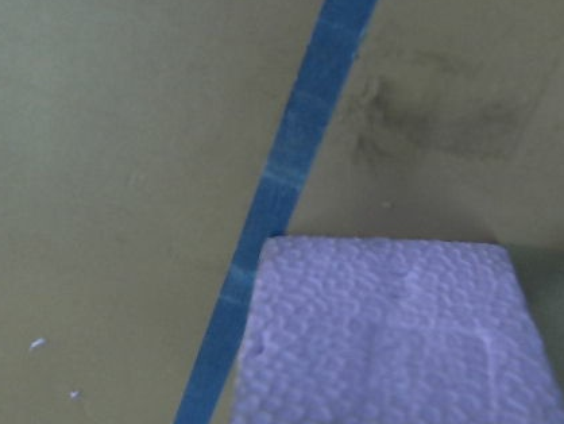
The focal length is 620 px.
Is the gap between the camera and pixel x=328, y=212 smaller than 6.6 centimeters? No
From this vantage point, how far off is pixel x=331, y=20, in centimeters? 12.6 centimeters
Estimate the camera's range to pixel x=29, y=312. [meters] 0.170 meters
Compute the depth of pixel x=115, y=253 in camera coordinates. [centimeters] 15.8 centimeters
